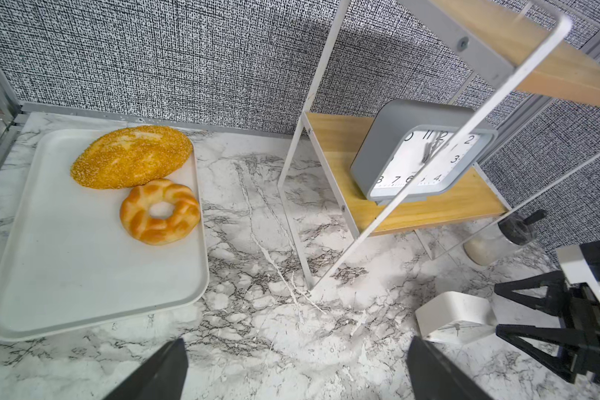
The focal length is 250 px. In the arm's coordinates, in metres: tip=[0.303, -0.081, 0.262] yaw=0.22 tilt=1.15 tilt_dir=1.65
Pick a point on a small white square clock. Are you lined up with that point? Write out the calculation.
Small white square clock: at (412, 127)
Going straight down, the gripper lands at: (228, 394)
Gap right in the picture ~ 0.115 m
Gap up in the picture ~ 0.179 m
Picture right, in the arm's axes = (cos(yaw), sin(yaw)) = (cos(0.22), sin(0.22)) = (0.976, 0.218)
Picture up, in the arm's axes = (-sin(yaw), cos(yaw)) = (-0.218, 0.976)
Move = gap right * picture right + gap up * picture up = 0.115 * (0.976, 0.218) + 0.179 * (-0.218, 0.976) = (0.073, 0.200) m
Target = tip + move = (0.303, -0.081) + (0.073, 0.200) = (0.376, 0.119) m
Length of the move = sqrt(0.073**2 + 0.200**2) = 0.213 m
Lined up (within 0.02 m)? 0.213 >= 0.02, so no
